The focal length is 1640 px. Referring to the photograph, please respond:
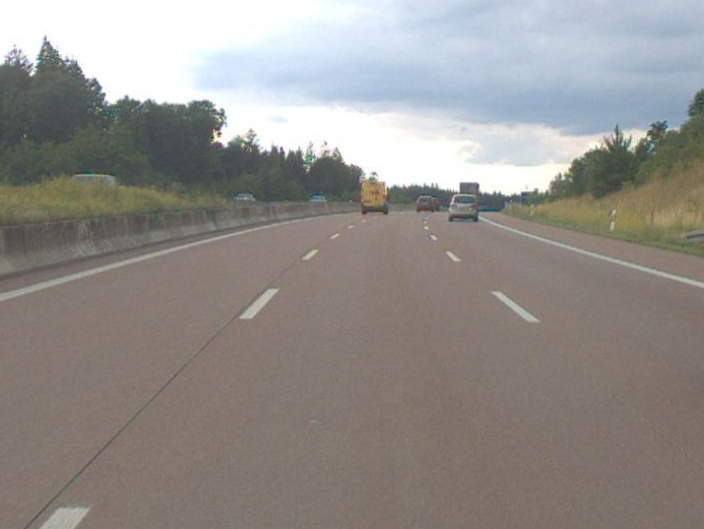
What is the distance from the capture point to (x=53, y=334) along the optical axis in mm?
17433

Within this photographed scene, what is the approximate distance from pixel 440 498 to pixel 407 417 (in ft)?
9.51

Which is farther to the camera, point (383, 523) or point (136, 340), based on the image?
point (136, 340)

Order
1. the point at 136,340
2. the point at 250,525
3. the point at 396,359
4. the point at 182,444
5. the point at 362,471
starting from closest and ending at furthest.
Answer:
1. the point at 250,525
2. the point at 362,471
3. the point at 182,444
4. the point at 396,359
5. the point at 136,340

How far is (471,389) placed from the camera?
42.3 ft

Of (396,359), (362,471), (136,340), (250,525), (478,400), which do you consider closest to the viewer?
(250,525)

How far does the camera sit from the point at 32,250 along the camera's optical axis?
30.7m

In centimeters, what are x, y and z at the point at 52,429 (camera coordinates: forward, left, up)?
(1053, 190, -99)

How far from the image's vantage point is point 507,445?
10116mm

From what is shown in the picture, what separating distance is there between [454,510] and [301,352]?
7.68 m

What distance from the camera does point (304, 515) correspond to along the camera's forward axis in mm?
7894

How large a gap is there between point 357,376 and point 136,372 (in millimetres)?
1858

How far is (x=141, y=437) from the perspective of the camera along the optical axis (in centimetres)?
1019

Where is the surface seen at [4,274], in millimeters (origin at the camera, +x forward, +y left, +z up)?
(27547, 5785, -145)

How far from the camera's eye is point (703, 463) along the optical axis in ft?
30.9

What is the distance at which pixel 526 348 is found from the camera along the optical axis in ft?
53.5

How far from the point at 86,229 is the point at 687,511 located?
95.9 ft

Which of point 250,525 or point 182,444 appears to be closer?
point 250,525

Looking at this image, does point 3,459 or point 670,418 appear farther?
point 670,418

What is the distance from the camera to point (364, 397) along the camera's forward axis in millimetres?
12359

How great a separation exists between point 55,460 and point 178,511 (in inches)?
70.0

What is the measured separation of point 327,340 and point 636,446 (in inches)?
284

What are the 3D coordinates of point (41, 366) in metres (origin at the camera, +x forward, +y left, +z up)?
(14.23, 2.67, -0.83)
